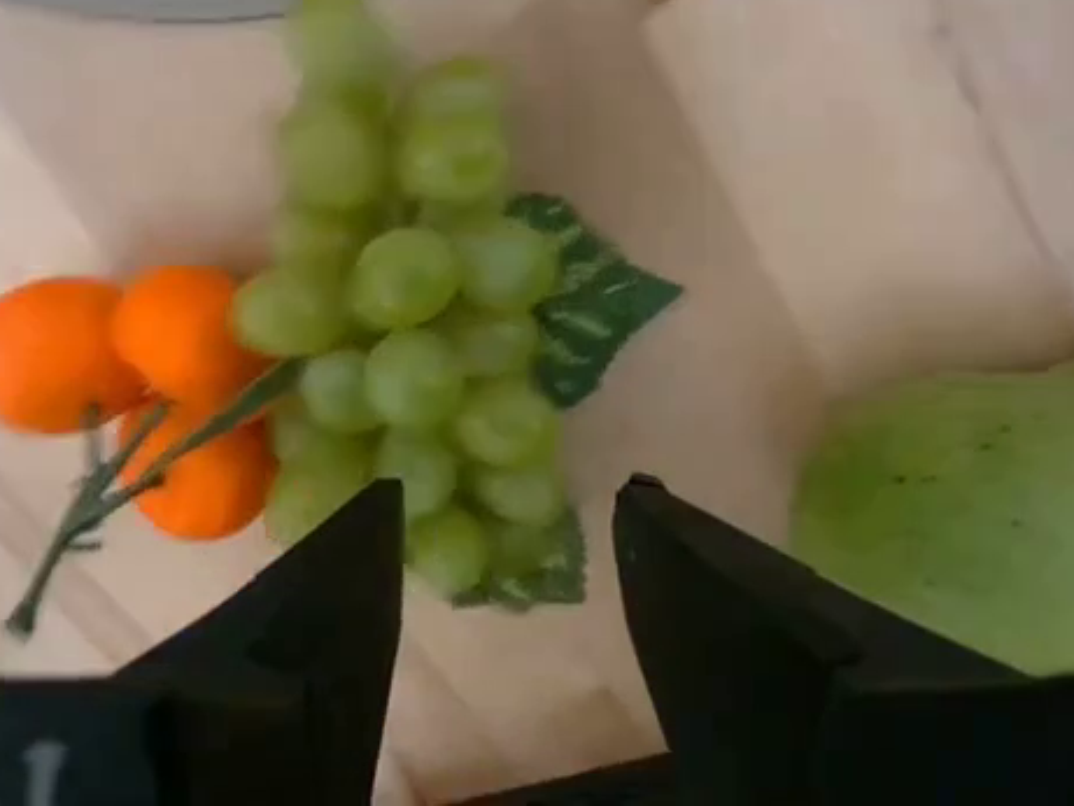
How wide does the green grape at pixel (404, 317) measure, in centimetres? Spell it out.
Two centimetres.
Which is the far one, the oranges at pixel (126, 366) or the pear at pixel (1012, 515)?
The oranges.
